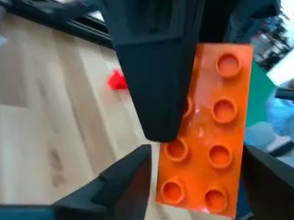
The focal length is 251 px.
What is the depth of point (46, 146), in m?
0.276
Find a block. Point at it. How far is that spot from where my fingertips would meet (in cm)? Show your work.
Where the fingertips would meet: at (200, 158), depth ≈ 11.0 cm
Block: at (207, 134), depth ≈ 9.4 cm
Ahead = object depth - fingertip depth = 9.4 - 11.0 = -1.6 cm
Right of the fingertips ≈ 0.1 cm
Down from the fingertips ≈ -1.1 cm
Total distance = sqrt(ahead^2 + right^2 + down^2) = sqrt((-1.6)^2 + 0.1^2 + (-1.1)^2) = 1.9 cm
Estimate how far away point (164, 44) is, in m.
0.077
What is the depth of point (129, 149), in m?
0.362
